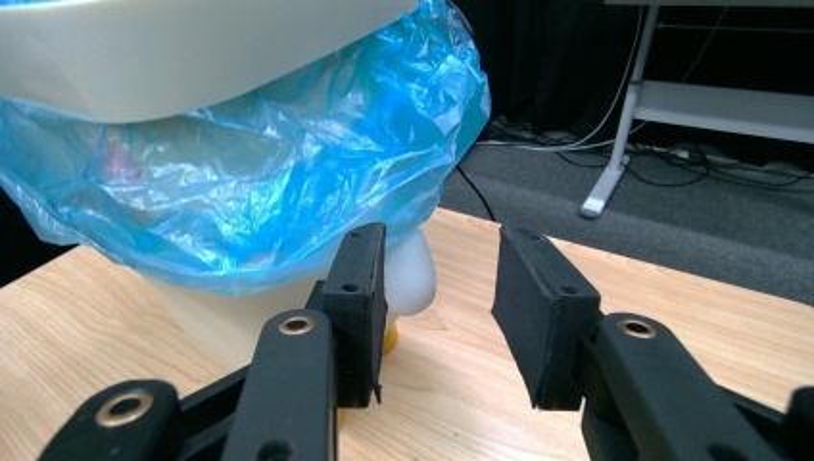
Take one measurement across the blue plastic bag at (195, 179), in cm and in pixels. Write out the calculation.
Real size ~ 20.2 cm
Opposite edges: (29, 219), (488, 111)
Apparent size = sqrt((488 - 29)**2 + (219 - 111)**2) = 472 px
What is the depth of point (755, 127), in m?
1.42
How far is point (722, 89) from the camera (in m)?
1.42
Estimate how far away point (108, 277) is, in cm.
50.5
